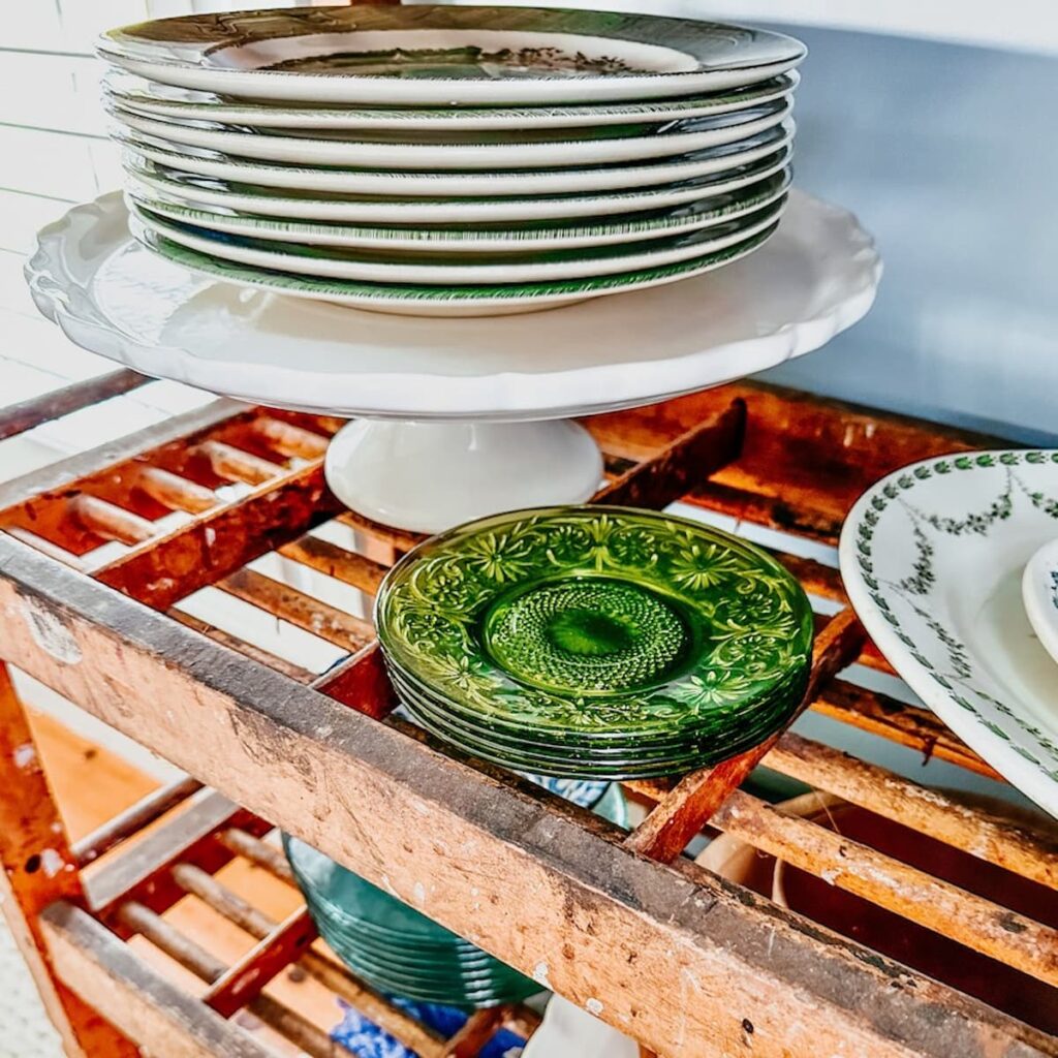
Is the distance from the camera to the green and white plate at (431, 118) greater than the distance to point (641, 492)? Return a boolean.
false
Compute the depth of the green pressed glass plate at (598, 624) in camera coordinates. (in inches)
24.1in
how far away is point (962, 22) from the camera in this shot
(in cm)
75.7cm
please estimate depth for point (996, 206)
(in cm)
78.7cm
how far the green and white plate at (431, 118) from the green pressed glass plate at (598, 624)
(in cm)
19.2cm
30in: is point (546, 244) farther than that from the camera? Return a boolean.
false
